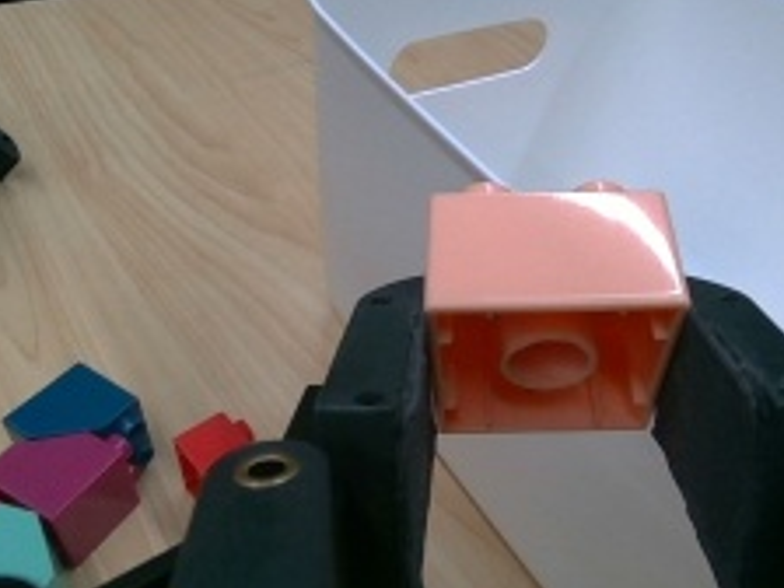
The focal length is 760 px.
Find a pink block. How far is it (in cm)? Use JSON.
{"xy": [68, 477], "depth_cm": 23.6}
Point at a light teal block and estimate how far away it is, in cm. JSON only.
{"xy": [5, 551], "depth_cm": 21.7}
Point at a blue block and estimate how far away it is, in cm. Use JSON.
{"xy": [82, 404], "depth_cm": 25.6}
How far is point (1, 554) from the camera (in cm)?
21.6
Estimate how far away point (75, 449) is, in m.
0.244
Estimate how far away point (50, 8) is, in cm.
50.3
